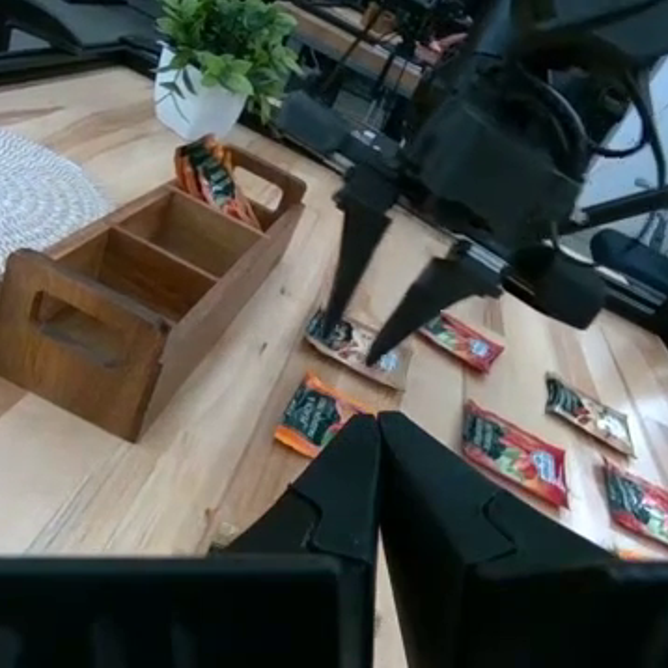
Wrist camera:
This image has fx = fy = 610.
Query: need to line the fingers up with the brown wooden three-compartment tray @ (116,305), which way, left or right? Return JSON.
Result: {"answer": "left"}
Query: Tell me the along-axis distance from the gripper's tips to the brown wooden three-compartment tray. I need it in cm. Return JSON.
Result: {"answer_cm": 13.4}
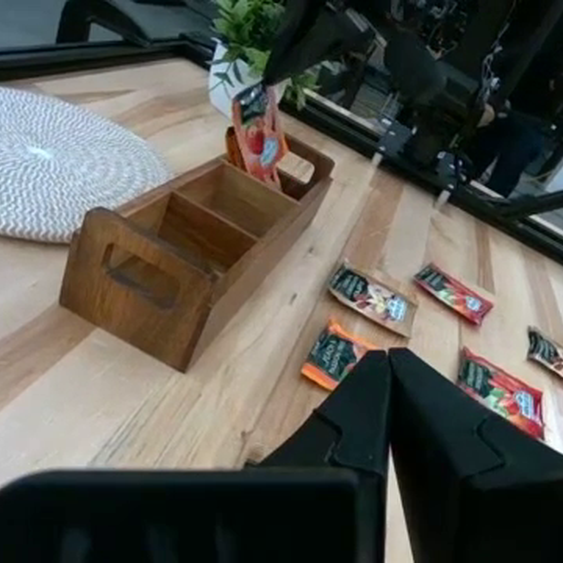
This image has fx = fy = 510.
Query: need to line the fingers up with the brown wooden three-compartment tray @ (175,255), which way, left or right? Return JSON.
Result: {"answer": "left"}
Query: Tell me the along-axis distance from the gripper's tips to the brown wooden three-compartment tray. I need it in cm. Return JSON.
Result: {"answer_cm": 13.5}
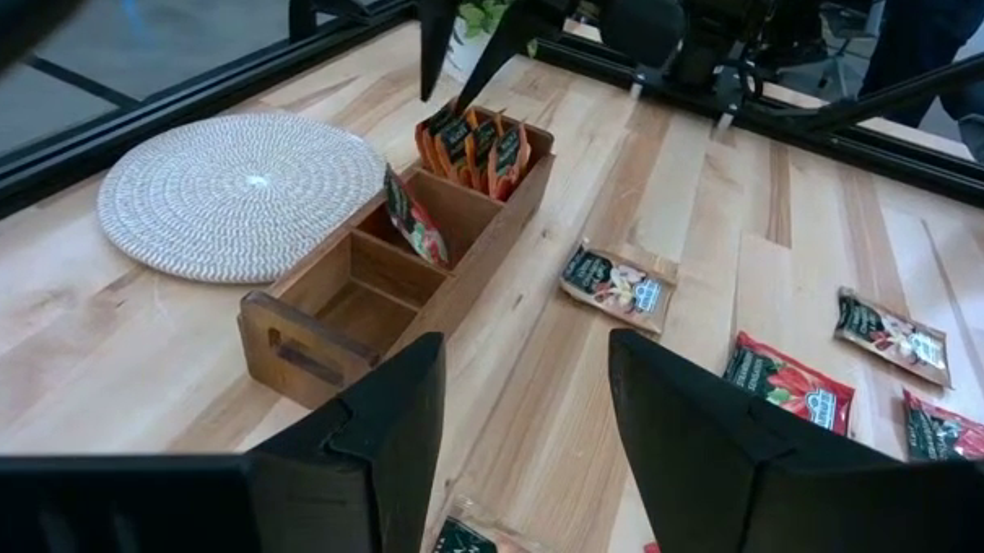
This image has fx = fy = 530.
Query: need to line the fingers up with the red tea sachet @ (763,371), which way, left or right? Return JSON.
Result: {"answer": "right"}
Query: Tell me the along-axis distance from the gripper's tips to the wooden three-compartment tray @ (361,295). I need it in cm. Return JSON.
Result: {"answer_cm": 19.9}
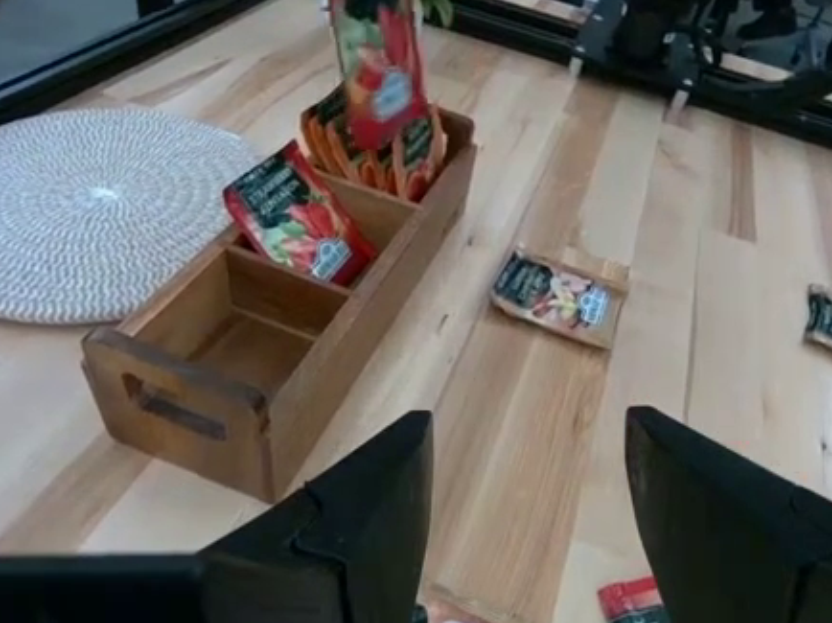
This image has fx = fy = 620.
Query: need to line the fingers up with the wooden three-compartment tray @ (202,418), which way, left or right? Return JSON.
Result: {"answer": "left"}
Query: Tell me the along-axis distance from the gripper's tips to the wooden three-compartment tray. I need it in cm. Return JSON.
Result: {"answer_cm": 10.9}
